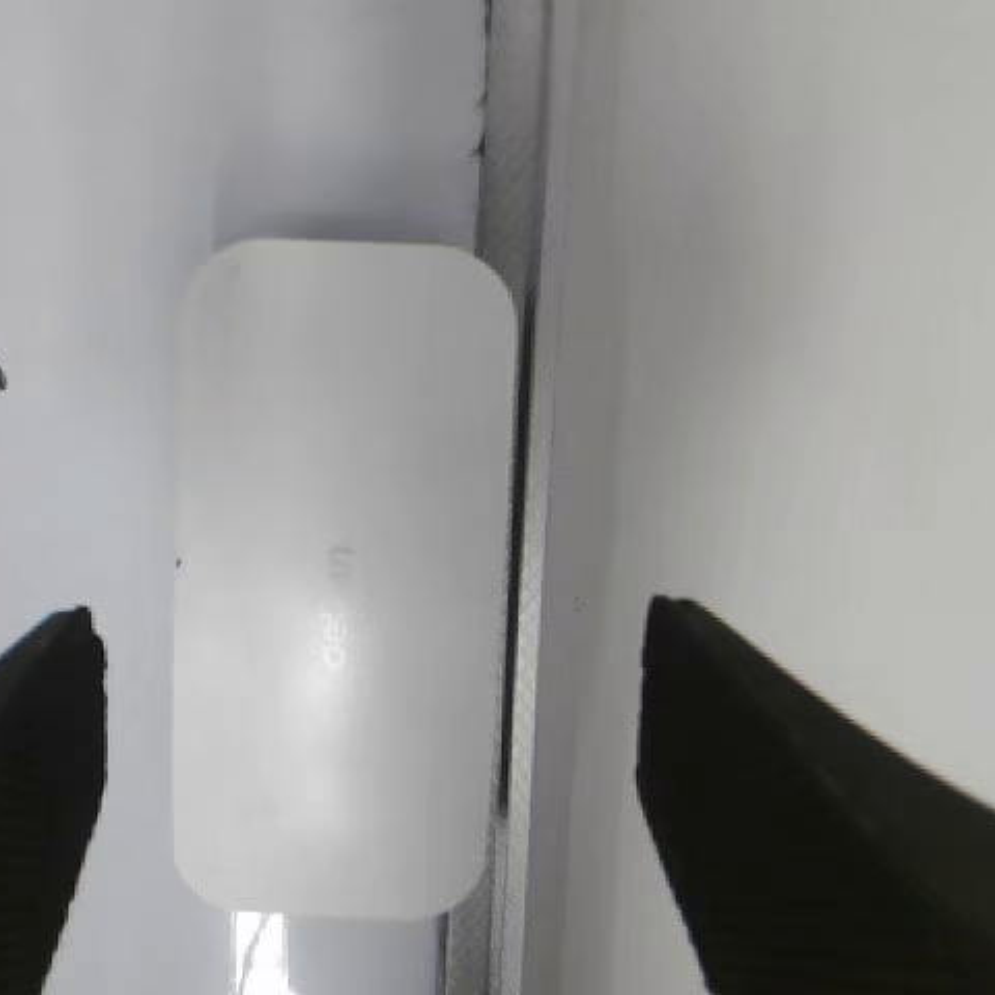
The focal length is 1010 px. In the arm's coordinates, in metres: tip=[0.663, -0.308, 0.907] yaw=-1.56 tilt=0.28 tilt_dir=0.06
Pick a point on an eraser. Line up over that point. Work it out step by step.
Eraser: pixel (343, 583)
Going straight down, the gripper lands at: (366, 523)
Offset right in the image ≈ -0.005 m
Offset up in the image ≈ -0.013 m
Image right, in the arm's axes = (cos(yaw), sin(yaw)) = (cos(-1.56), sin(-1.56)) = (0.011, -1.000)
Image up, in the arm's axes = (-sin(yaw), cos(yaw)) = (1.000, 0.011)
Move = offset right × image right + offset up × image up = -0.005 × (0.011, -1.000) + (-0.013) × (1.000, 0.011) = (-0.013, 0.005) m
New position = tip + move = (0.663, -0.308) + (-0.013, 0.005) = (0.650, -0.303) m
Length of the move = √((-0.013)² + 0.005²) = 0.014 m
Lined up to begin with (within 0.02 m)? 0.014 < 0.02, so yes
